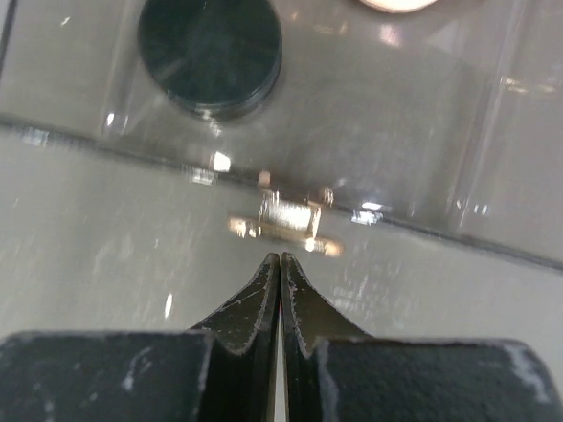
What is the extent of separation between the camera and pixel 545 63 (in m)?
0.163

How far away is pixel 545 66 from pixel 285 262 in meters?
0.146

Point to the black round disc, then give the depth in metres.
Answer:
(210, 43), 0.114 metres

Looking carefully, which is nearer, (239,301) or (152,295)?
(239,301)

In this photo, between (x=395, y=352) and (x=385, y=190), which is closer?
(x=395, y=352)

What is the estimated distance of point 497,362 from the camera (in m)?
0.032

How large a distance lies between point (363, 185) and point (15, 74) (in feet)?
0.486

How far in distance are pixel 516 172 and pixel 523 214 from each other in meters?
0.019

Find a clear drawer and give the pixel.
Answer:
[443, 169]

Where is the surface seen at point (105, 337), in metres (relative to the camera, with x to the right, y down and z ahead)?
(-0.016, 0.011, 0.034)

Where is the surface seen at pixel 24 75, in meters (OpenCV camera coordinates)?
(-0.103, -0.054, 0.150)

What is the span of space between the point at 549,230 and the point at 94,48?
21.2 cm

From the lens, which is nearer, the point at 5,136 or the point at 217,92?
the point at 217,92

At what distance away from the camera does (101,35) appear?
0.151 meters

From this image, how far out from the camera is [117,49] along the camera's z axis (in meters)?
0.152

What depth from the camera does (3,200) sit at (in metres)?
0.152

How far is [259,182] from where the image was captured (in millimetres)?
158

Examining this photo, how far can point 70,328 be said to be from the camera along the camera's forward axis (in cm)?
15.7

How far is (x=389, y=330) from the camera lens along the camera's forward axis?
0.165 metres
